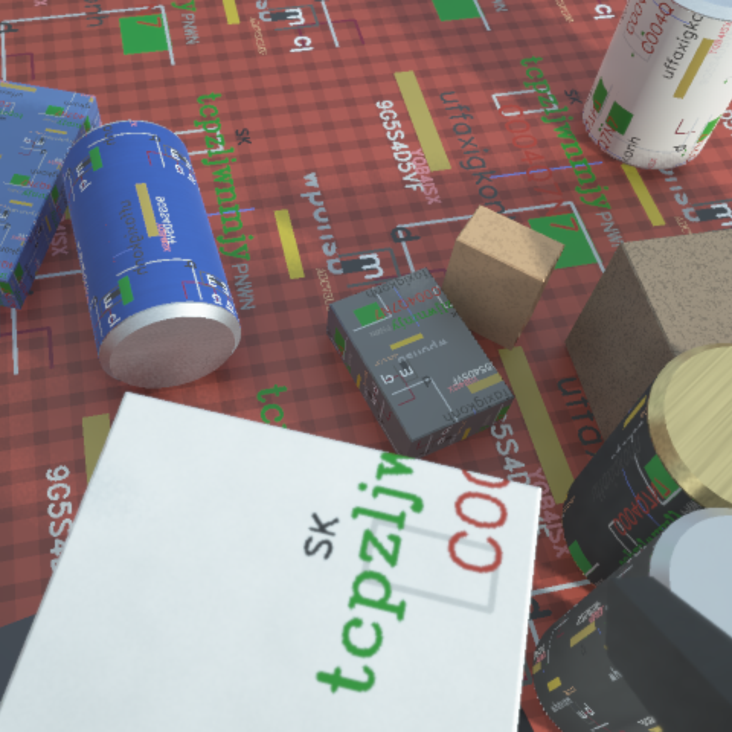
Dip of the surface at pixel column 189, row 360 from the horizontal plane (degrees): 90
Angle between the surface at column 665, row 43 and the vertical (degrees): 0
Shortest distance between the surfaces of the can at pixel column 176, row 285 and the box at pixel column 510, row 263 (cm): 10.5
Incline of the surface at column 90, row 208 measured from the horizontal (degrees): 41
